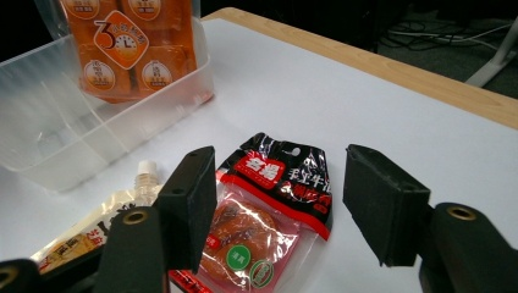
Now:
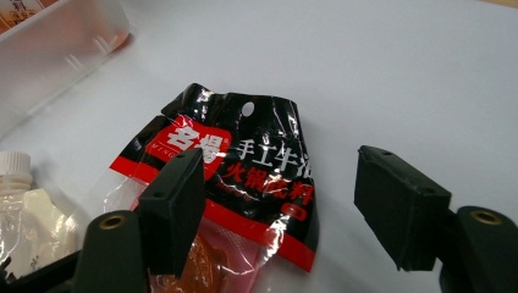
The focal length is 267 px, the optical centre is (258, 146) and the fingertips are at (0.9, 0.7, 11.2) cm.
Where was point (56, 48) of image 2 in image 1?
[173, 101]
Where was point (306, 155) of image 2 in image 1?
[328, 180]
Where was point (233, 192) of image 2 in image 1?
[286, 196]
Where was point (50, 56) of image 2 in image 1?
[168, 106]
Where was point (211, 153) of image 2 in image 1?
[272, 174]
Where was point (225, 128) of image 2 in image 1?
[281, 161]
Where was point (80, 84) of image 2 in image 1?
[179, 123]
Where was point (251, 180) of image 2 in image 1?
[296, 190]
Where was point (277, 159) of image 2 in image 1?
[312, 180]
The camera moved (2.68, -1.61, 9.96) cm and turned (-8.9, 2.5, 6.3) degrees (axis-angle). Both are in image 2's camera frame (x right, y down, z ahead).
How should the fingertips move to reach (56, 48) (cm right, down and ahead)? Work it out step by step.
Match in image 1: (173, 101)
Lens distortion: small
Corrected for the turn = (173, 101) rotated by (8.9, -2.5, -6.3) degrees = (150, 67)
Disparity in x = 150 − 56 = 94 px
Pixels from centre = 150 − 258 = -108 px
Depth = (focal length × move right − pixels from centre × move ahead) ÷ disparity = (267 × 2.68 − (-108) × 9.96) ÷ 94 = (715.56 − (-1075.68)) ÷ 94 = 1791.24 ÷ 94 = 19.1 cm
Right of the camera ≈ -14.6 cm
Down from the camera ≈ -7.1 cm
Offset = (right, down, depth) − fingertips = (-14.6, -7.1, 19.1) − (0.9, 0.7, 11.2) = (-15.5, -7.8, 7.9) cm
Between the fingers? no
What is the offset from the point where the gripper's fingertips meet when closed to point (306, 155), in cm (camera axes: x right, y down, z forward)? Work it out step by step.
Match in image 1: (328, 180)
Lens distortion: small
Corrected for the turn = (328, 180) rotated by (8.9, -2.5, -6.3) degrees = (316, 131)
Disparity in y = 131 − 155 = -24 px
Pixels from centre = 131 − 146 = -15 px
Depth = (focal length × move down − pixels from centre × move ahead) ÷ disparity = (267 × (-1.61) − (-15) × 9.96) ÷ (-24) = (-429.87 − (-149.4)) ÷ (-24) = -280.47 ÷ (-24) = 11.7 cm
Right of the camera = (x − centre x) × depth ÷ focal length = (306 − 258) × 11.7 ÷ 267 = 2.1 cm
Down from the camera = (y − centre y) × depth ÷ focal length = (155 − 146) × 11.7 ÷ 267 = 0.4 cm
Offset = (right, down, depth) − fingertips = (2.1, 0.4, 11.7) − (0.9, 0.7, 11.2) = (1.2, -0.3, 0.5) cm
Between the fingers? maybe
